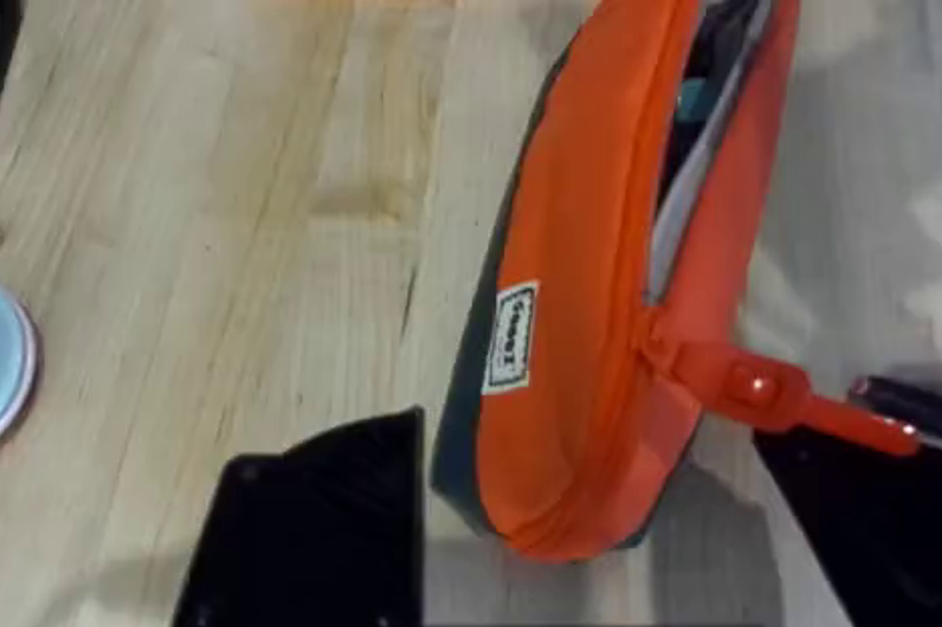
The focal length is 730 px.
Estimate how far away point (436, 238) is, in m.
0.30
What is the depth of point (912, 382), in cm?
29.1
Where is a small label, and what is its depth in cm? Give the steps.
Pixel: (513, 335)
Endpoints: (504, 391), (521, 283)
Size in the image = sqrt((521 - 504)**2 + (391 - 283)**2) = 109 px
Actual size ~ 3.6 cm
Depth = focal length * actual size / size in the image = 730 * 3.6 / 109 = 24.1 cm
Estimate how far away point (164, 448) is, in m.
0.27
